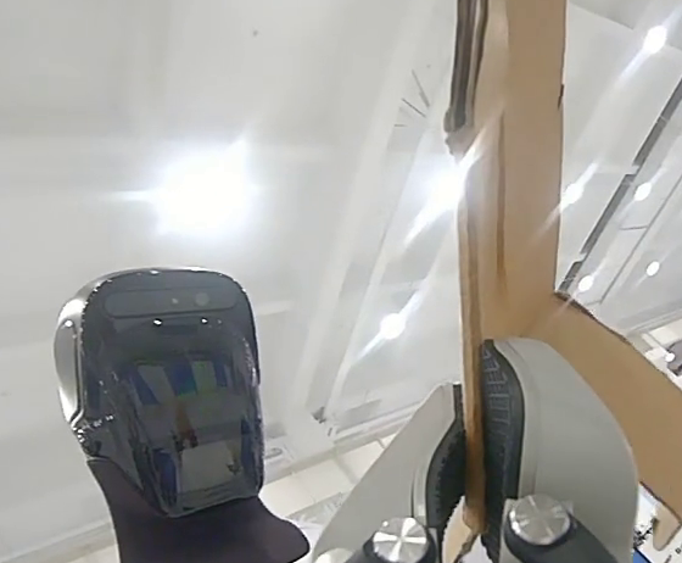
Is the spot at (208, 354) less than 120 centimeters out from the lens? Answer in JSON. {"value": true}
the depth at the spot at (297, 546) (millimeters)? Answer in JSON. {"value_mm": 478}
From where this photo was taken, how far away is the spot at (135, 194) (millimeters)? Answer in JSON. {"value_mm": 3989}
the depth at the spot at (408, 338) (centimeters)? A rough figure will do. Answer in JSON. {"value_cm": 582}
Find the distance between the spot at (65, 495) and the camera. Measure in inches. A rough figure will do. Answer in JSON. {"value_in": 194}
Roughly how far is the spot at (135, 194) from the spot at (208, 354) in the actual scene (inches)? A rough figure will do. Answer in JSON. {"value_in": 144}
